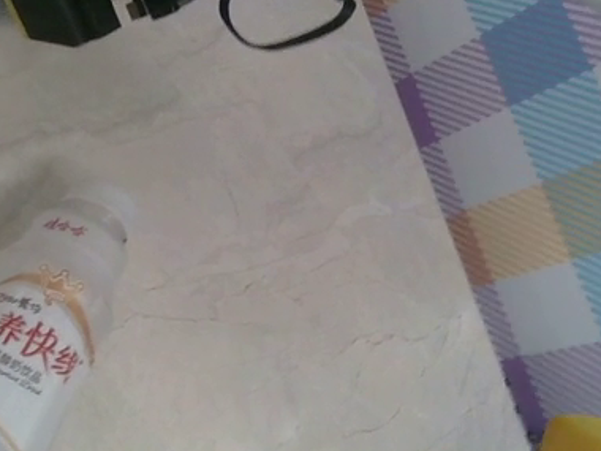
Which one is closer to the lens, the spot at column 343, row 127 or the spot at column 143, row 401, in this image? Of the spot at column 143, row 401 and the spot at column 343, row 127, the one nearer the lens is the spot at column 143, row 401.
Which one is closer to the lens, the white-labelled bottle @ column 26, row 360 or the spot at column 252, row 378, in this image? Of the spot at column 252, row 378 and the white-labelled bottle @ column 26, row 360, the one nearer the lens is the white-labelled bottle @ column 26, row 360.
Which one is closer to the lens, the spot at column 10, row 171 or the spot at column 548, row 405, in this image? Of the spot at column 548, row 405 and the spot at column 10, row 171, the one nearer the lens is the spot at column 10, row 171.
Quick check: how far is the white-labelled bottle @ column 26, row 360 from the spot at column 143, row 401 in inches? No need to be exact. Straight-line distance, the white-labelled bottle @ column 26, row 360 to the spot at column 143, row 401: 5 inches.
